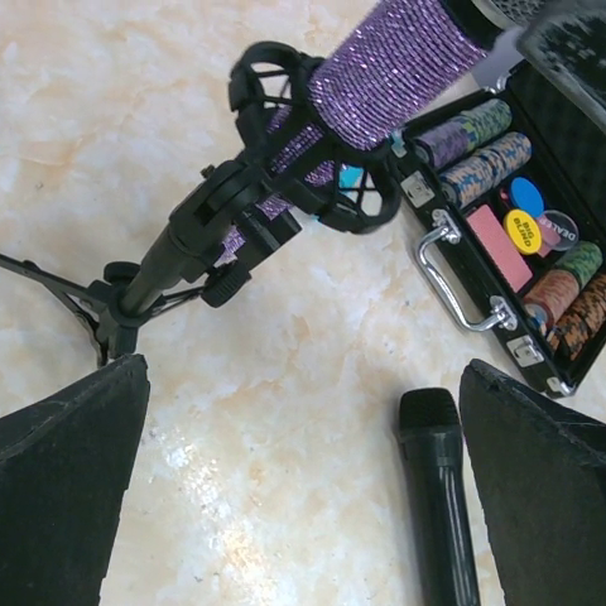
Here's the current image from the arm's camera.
depth to the stand at [123, 299] (metres) ... 0.27
the stand at [123, 299] L-R distance from jaws (metres; positive means right) ... -0.09
